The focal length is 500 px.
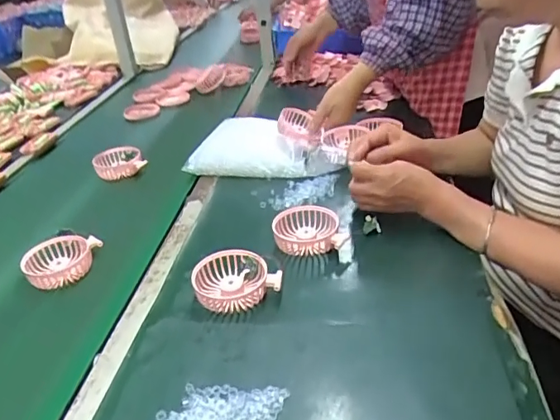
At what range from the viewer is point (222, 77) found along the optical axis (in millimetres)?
1317

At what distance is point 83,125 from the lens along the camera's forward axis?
123.1cm

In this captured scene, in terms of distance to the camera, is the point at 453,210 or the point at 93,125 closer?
the point at 453,210

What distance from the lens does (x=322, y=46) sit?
4.800 feet

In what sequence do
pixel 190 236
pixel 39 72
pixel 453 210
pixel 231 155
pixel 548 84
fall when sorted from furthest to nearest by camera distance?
pixel 39 72 → pixel 231 155 → pixel 190 236 → pixel 453 210 → pixel 548 84

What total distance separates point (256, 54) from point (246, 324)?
3.842ft

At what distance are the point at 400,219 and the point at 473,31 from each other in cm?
49.8

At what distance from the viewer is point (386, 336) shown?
54.2 cm

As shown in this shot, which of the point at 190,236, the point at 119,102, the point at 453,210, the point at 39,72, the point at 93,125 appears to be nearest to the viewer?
the point at 453,210

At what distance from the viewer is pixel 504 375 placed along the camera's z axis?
0.476 metres

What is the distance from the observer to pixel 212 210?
2.599 feet

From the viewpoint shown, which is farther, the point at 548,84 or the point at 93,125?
the point at 93,125

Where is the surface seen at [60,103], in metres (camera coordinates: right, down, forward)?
(-0.570, -0.276, 1.300)

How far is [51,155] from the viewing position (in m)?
1.083

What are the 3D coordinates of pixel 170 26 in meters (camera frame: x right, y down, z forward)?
(-0.404, -0.680, 1.849)

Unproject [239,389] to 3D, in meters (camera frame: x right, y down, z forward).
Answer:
(-0.039, 0.173, 0.478)

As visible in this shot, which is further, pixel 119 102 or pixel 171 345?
pixel 119 102

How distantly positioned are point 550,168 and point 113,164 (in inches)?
28.74

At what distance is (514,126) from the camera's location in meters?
0.671

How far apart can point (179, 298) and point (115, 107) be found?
2.981 ft

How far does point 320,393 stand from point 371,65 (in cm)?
63.1

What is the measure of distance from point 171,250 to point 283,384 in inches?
11.53

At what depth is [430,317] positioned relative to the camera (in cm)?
56.0
